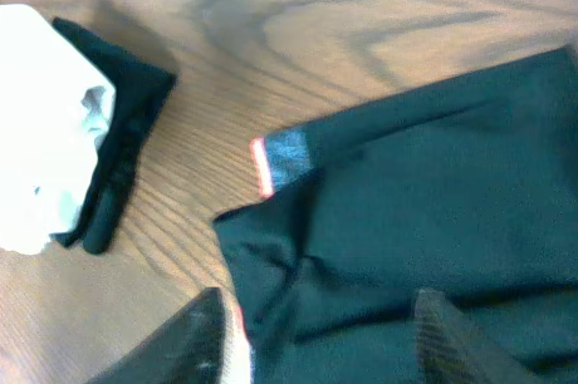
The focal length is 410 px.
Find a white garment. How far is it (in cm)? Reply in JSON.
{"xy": [44, 94], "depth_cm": 36.4}
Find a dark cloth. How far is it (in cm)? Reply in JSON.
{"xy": [455, 197], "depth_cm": 25.6}
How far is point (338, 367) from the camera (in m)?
0.253
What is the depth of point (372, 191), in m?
0.279
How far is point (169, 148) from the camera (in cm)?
40.1
